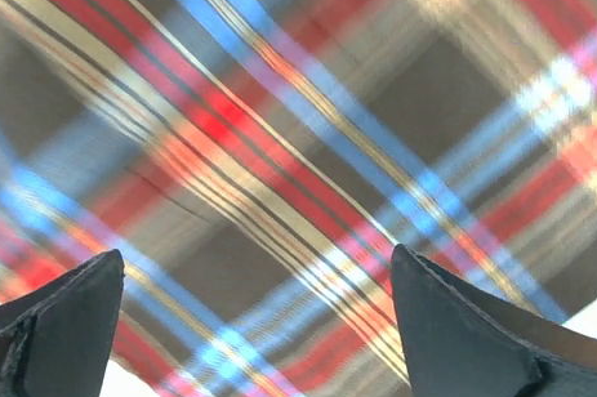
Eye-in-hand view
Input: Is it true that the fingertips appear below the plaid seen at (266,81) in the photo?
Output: yes
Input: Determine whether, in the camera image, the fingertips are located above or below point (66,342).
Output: above
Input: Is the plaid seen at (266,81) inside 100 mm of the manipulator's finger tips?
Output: yes
